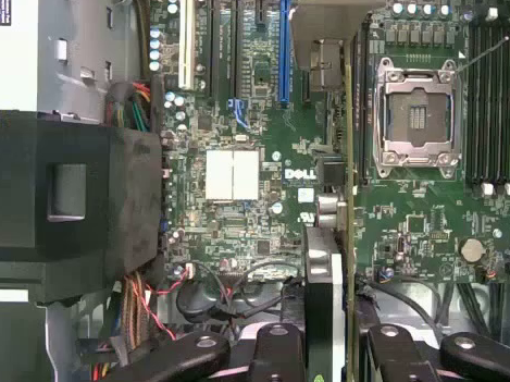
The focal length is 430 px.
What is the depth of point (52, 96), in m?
0.23
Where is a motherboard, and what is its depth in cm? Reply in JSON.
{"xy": [231, 228], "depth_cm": 36.8}
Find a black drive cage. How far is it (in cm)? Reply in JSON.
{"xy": [57, 196], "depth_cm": 23.4}
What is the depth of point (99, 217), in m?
0.25
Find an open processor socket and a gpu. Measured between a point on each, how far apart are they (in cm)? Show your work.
Open processor socket: at (415, 114), depth: about 36.9 cm
Gpu: at (325, 304), depth: about 12.9 cm
Offset in the image plane: about 12.4 cm
Depth offset = 36.9 - 12.9 = 24.0 cm
Total distance = sqrt(offset in the image plane^2 + depth offset^2) = sqrt(12.4^2 + 24.0^2) = 27.0 cm
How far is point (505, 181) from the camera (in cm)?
37.3
